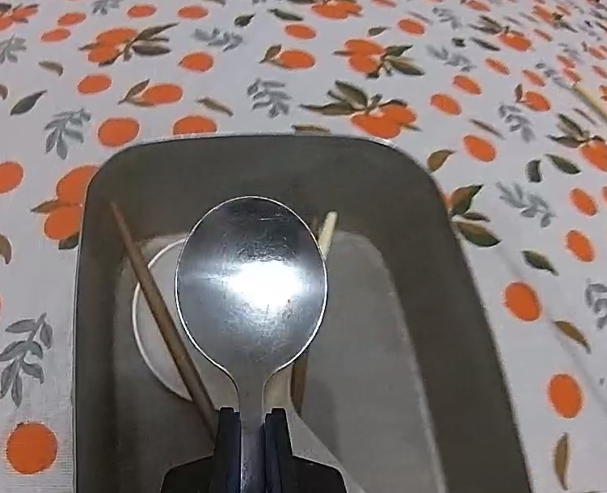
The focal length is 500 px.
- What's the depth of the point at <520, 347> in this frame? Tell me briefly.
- The camera sees the point at <520, 347> at a depth of 20.8 cm.
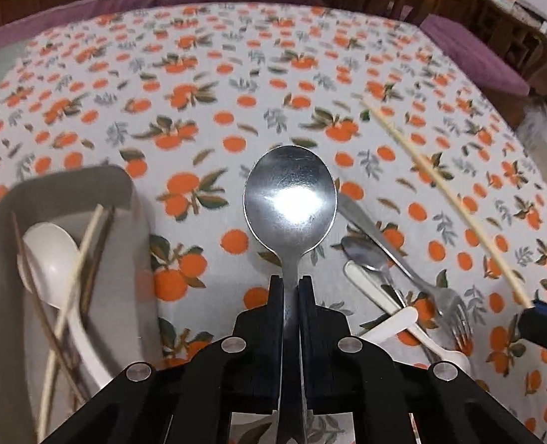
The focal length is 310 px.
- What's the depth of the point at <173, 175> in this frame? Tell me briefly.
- The camera sees the point at <173, 175> at a depth of 25.8 cm.
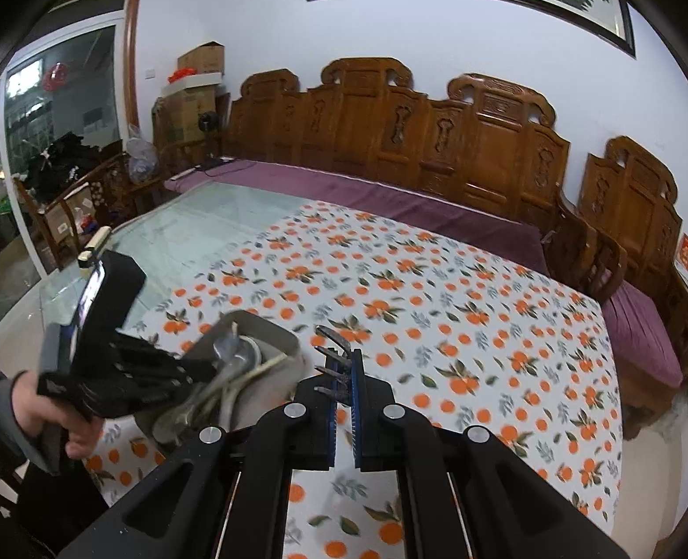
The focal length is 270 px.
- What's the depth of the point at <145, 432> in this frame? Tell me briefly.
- The camera sees the point at <145, 432> at a depth of 19.9 cm.
